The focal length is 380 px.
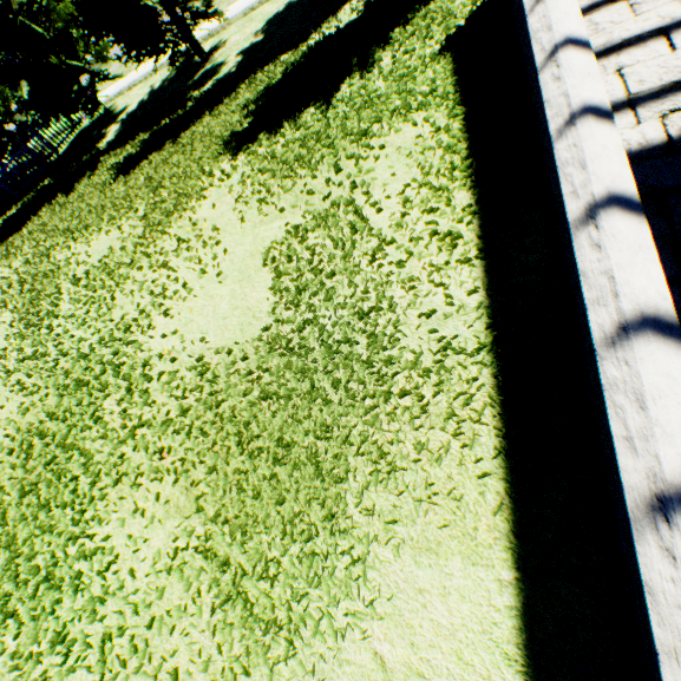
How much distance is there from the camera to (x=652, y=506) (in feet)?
5.31

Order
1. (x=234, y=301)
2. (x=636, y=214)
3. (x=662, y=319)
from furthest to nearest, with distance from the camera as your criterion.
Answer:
(x=234, y=301) > (x=636, y=214) > (x=662, y=319)

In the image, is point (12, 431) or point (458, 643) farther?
point (12, 431)

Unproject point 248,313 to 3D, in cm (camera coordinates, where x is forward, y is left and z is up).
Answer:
(477, 118, 34)

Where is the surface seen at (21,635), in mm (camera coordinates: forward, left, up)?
(3978, 3471, -3211)

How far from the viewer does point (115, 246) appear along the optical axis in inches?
303

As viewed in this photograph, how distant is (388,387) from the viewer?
3.33 meters

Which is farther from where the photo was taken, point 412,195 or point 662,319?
point 412,195

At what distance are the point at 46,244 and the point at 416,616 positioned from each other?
462 inches

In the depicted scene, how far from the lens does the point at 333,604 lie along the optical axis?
9.04ft

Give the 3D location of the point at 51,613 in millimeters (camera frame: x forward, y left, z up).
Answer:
(3861, 3049, -2871)

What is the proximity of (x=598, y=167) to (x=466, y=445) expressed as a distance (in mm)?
2018

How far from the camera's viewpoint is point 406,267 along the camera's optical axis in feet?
13.0

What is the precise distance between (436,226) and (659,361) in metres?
2.64

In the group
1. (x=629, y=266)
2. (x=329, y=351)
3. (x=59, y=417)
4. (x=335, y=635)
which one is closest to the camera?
(x=629, y=266)

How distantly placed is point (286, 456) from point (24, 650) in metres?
3.61

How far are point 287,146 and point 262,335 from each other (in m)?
3.90

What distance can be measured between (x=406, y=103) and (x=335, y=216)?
2144mm

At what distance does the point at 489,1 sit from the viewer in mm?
6009

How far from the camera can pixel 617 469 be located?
178cm

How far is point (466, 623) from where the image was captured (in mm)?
2404

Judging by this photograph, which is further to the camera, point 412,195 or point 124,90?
point 124,90

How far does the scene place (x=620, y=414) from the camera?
5.97 feet
